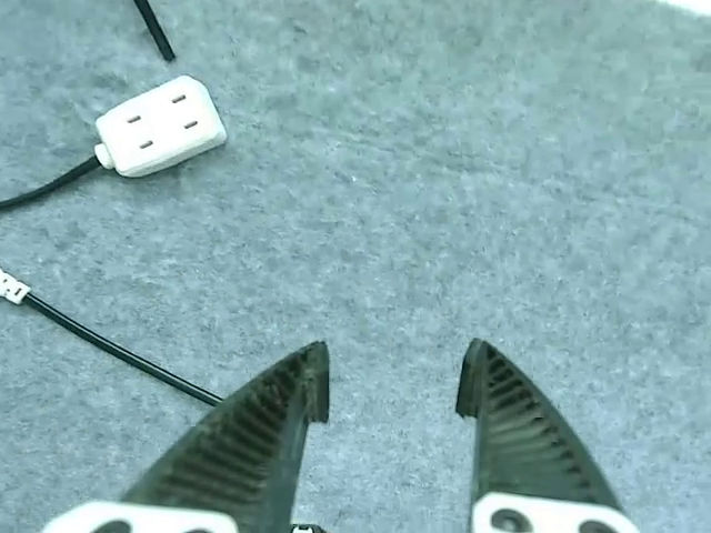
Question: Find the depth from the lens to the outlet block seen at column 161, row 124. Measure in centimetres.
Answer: Estimated at 21.9 cm.

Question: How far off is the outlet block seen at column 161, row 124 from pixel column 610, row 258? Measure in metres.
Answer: Roughly 0.229 m in a straight line.

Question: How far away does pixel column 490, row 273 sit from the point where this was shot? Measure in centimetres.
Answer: Roughly 26.1 cm from the viewpoint.

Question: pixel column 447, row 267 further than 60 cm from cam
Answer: No.

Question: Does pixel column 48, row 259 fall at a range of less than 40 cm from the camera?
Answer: Yes.

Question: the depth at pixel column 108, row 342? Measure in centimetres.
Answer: About 25.2 cm.

